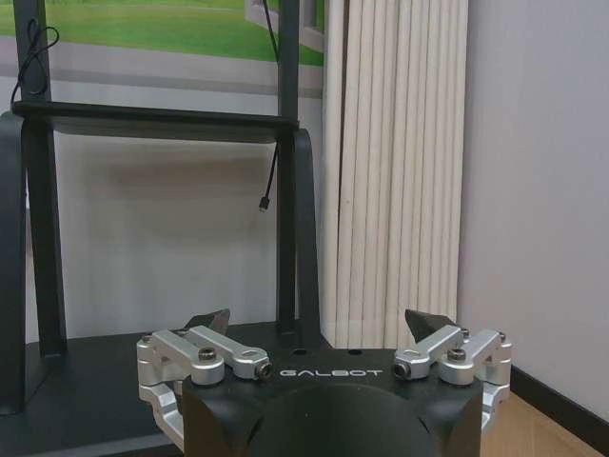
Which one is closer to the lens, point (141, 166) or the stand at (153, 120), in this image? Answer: The stand at (153, 120).
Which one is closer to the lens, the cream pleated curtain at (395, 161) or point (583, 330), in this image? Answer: Point (583, 330).
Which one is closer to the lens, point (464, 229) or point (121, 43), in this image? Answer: Point (121, 43).
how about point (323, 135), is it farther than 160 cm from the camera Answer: No.
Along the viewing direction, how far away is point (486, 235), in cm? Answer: 93.5 cm.
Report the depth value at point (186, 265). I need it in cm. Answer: 97.7 cm.
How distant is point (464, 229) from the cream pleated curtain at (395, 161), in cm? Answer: 28.1 cm.
